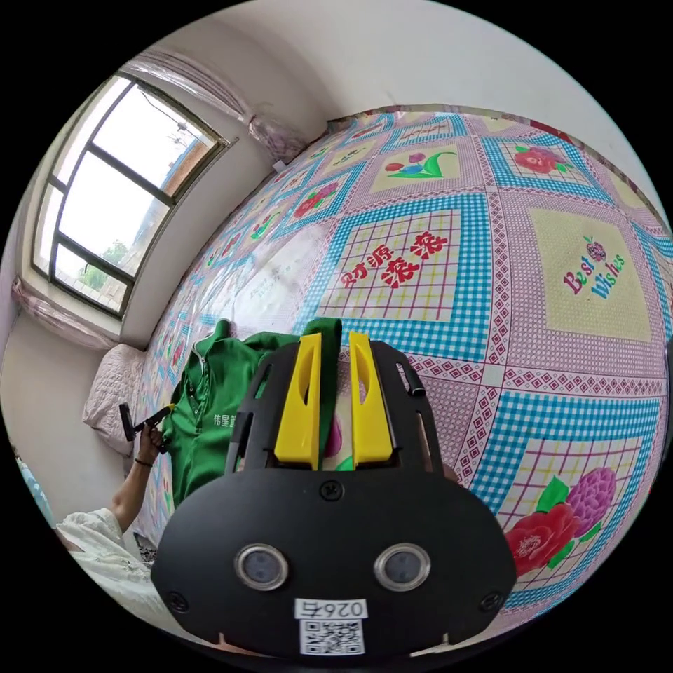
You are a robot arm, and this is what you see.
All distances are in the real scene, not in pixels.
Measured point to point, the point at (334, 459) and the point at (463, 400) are 15.7 centimeters apart.
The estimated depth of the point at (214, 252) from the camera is 97.8 centimeters.
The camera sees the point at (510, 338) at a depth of 15.2 centimeters.
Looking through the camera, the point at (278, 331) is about 34.7 centimeters away.
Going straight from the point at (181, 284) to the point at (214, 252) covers 70.6 centimeters.
